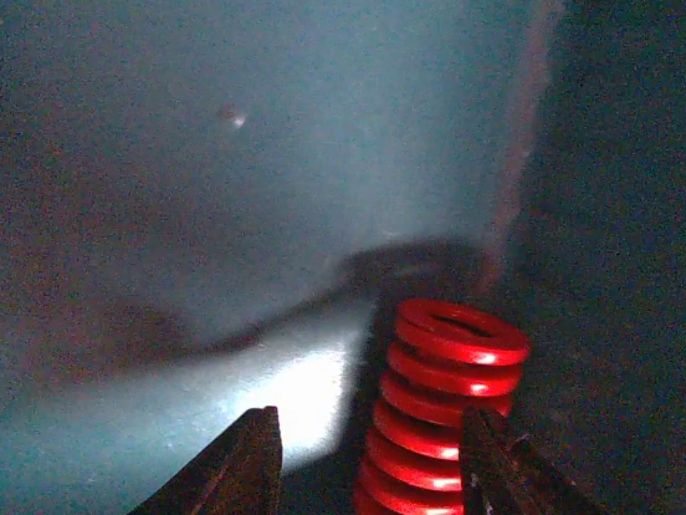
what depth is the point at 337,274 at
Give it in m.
0.115m

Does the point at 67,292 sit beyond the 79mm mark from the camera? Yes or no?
Yes

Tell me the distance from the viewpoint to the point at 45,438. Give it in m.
0.110m

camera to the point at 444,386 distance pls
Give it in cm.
9.8cm

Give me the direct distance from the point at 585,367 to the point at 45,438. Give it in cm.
11.8cm

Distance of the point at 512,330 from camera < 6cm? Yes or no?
No

